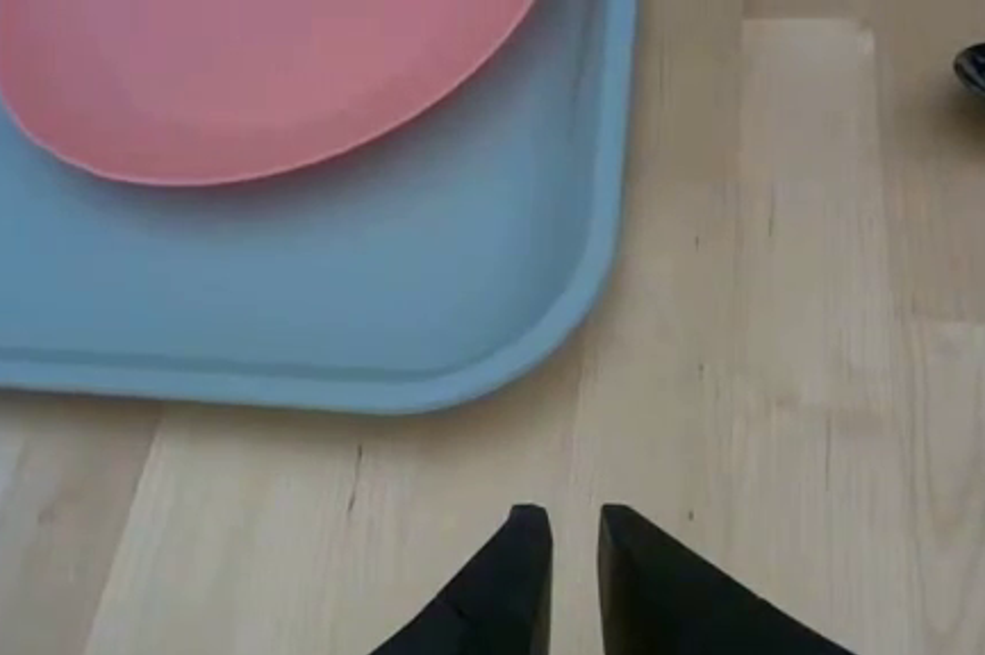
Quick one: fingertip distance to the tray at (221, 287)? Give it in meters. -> 0.209 meters
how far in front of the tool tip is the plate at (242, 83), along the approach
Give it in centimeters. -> 24.3 centimeters
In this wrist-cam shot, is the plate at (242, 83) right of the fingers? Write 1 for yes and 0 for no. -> 0
